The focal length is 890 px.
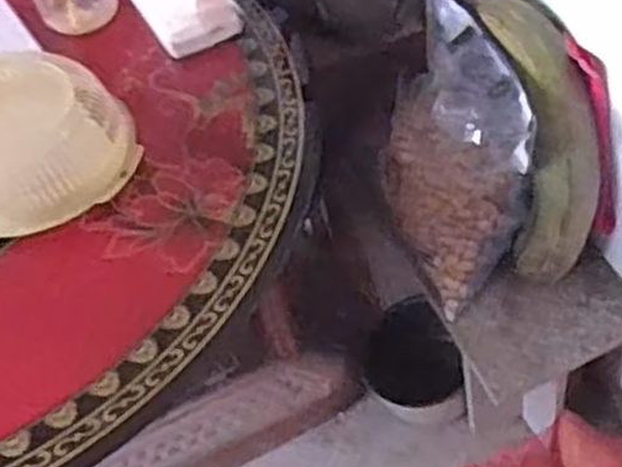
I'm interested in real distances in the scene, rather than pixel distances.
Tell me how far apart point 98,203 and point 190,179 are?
98 mm

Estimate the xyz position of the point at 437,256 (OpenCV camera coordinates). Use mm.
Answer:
(173, 31, 1200)

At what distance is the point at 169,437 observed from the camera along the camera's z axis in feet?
4.666

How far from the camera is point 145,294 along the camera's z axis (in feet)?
3.367

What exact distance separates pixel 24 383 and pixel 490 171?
60.1cm

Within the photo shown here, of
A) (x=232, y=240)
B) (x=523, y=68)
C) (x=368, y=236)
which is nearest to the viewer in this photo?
(x=232, y=240)

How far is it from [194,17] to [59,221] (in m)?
0.298

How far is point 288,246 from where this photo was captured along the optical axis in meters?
1.427

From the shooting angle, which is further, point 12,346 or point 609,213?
point 609,213

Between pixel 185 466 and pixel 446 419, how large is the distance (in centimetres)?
41.6

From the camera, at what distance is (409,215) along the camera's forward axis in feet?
3.961

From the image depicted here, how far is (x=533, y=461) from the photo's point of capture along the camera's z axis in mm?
1347

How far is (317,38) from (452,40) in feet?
0.566

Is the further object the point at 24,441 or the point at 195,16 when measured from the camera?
the point at 195,16

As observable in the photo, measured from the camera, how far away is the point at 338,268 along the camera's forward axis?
1458mm

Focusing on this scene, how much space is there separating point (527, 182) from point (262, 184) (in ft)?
1.081

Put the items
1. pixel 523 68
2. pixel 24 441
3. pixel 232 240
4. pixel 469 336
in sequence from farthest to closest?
pixel 469 336, pixel 523 68, pixel 232 240, pixel 24 441

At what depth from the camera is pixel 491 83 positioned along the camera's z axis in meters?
1.074

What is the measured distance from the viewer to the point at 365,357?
1.478 m

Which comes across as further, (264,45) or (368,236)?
(368,236)

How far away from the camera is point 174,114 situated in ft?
3.636

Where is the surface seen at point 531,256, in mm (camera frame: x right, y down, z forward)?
(293, 29, 1158)

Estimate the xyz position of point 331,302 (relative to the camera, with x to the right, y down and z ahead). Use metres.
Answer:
(0.037, 0.113, 1.472)
